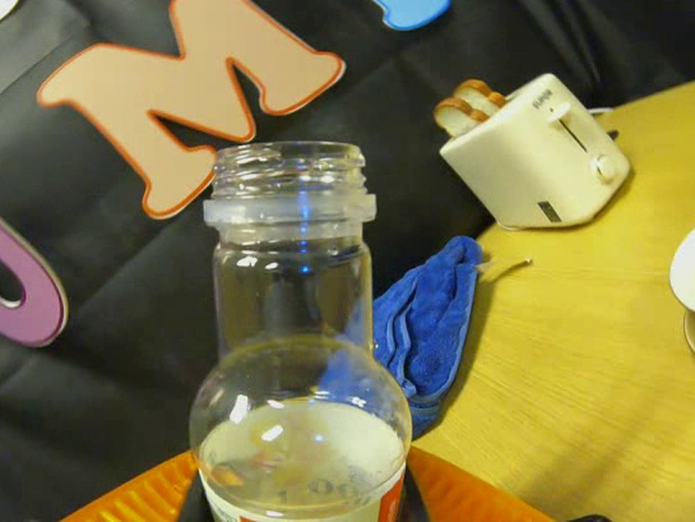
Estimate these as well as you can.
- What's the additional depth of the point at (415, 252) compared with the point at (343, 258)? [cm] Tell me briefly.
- Something like 47.3 cm.
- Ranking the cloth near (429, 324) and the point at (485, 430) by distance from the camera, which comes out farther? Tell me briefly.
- The cloth near (429, 324) is farther.
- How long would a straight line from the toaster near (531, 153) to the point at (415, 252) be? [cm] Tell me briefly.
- roughly 24.2 cm
